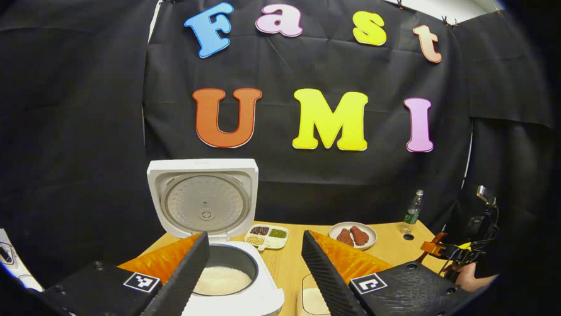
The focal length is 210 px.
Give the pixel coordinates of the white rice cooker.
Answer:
(233, 311)

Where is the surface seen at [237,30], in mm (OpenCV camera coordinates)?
(-181, -658, 728)

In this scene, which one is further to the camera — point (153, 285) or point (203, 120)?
point (203, 120)

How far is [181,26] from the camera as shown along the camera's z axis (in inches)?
27.50

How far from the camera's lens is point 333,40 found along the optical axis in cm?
73.4

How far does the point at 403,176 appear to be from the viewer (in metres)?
0.815

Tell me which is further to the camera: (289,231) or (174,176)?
(289,231)

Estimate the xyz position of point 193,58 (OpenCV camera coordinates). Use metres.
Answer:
(-0.389, -0.517, 0.751)

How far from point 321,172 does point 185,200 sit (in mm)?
598

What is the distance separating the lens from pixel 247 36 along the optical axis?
2.419 ft

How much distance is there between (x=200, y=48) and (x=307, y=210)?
3.193ft

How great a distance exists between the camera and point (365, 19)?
68.4 centimetres

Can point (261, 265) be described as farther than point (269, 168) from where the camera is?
No

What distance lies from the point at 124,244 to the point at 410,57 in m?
1.701

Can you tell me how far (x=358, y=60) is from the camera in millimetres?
747

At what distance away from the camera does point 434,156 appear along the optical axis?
74.7 centimetres

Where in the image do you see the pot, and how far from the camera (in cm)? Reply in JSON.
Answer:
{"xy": [222, 280], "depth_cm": 40.7}

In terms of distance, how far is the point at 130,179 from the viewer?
0.711 meters

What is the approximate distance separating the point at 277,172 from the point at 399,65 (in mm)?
809
